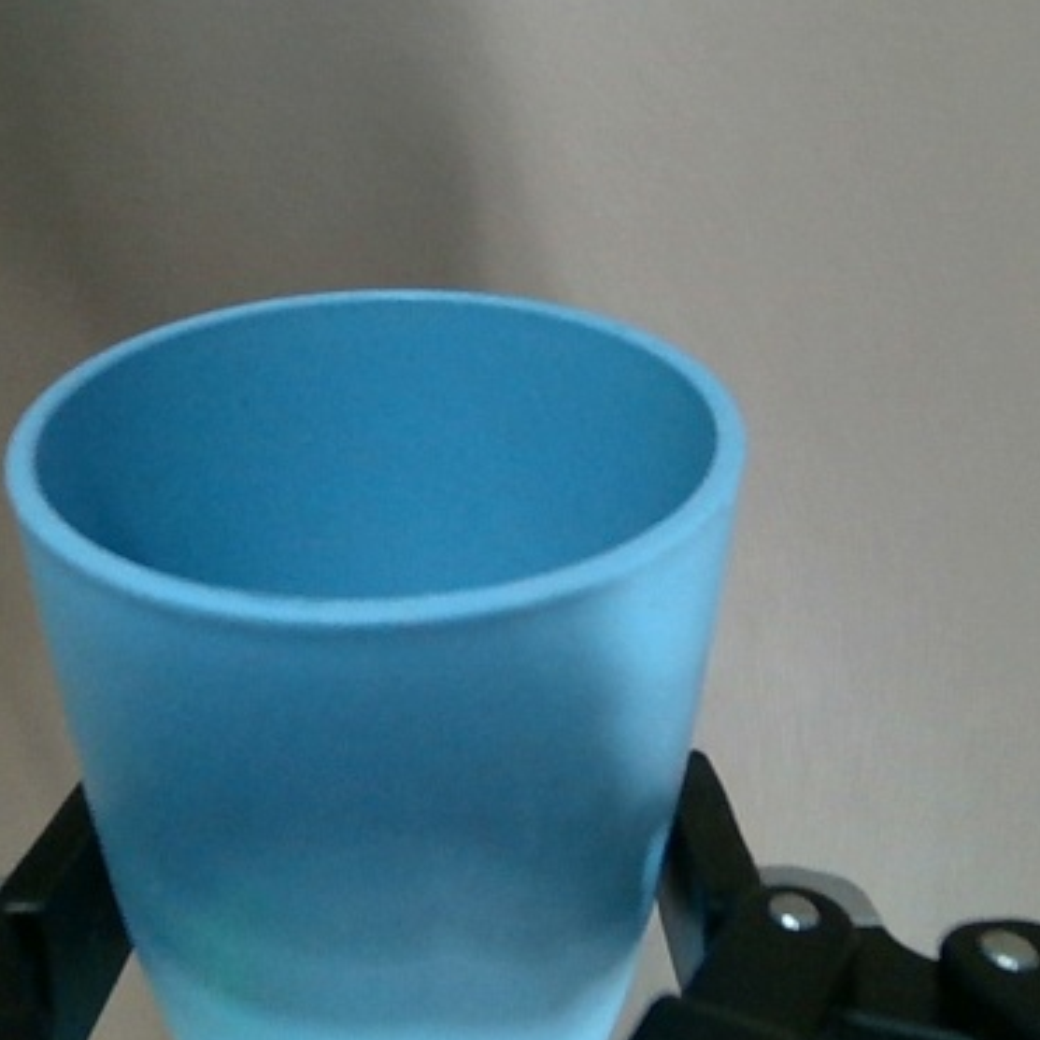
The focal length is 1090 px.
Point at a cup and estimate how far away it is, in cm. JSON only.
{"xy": [377, 550], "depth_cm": 16.7}
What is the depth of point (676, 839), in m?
0.14
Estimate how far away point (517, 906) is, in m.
0.11
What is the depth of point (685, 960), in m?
0.13
